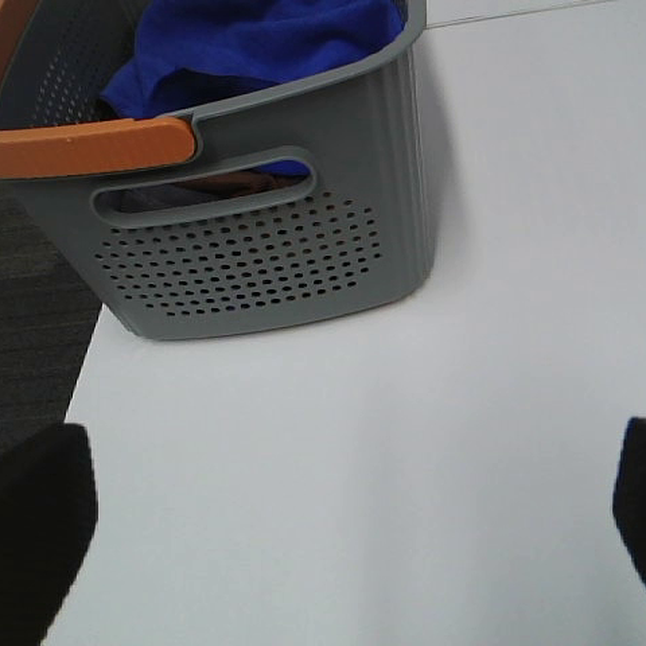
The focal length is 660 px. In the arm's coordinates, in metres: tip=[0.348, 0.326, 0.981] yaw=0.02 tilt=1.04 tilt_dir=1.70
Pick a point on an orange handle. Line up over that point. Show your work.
Orange handle: at (55, 135)
Spot straight below the gripper: below the picture
Offset right in the picture ≈ -0.154 m
Offset up in the picture ≈ 0.204 m
Picture right, in the arm's axes = (cos(yaw), sin(yaw)) = (cos(0.02), sin(0.02)) = (1.000, 0.020)
Picture up, in the arm's axes = (-sin(yaw), cos(yaw)) = (-0.020, 1.000)
Move = offset right × picture right + offset up × picture up = -0.154 × (1.000, 0.020) + 0.204 × (-0.020, 1.000) = (-0.158, 0.201) m
Goal = tip + move = (0.348, 0.326) + (-0.158, 0.201) = (0.190, 0.527) m
Distance to move = √((-0.158)² + 0.201²) = 0.256 m
Lined up to begin with (within 0.02 m)? 0.256 ≥ 0.02, so no
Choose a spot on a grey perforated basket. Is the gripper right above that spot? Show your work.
Grey perforated basket: at (279, 257)
Spot straight below the gripper: below the picture
Offset right in the picture ≈ -0.076 m
Offset up in the picture ≈ 0.217 m
Picture right, in the arm's axes = (cos(yaw), sin(yaw)) = (cos(0.02), sin(0.02)) = (1.000, 0.020)
Picture up, in the arm's axes = (-sin(yaw), cos(yaw)) = (-0.020, 1.000)
Move = offset right × picture right + offset up × picture up = -0.076 × (1.000, 0.020) + 0.217 × (-0.020, 1.000) = (-0.080, 0.215) m
Goal = tip + move = (0.348, 0.326) + (-0.080, 0.215) = (0.268, 0.541) m
Distance to move = √((-0.080)² + 0.215²) = 0.229 m
Lined up (within 0.02 m)? 0.229 ≥ 0.02, so no
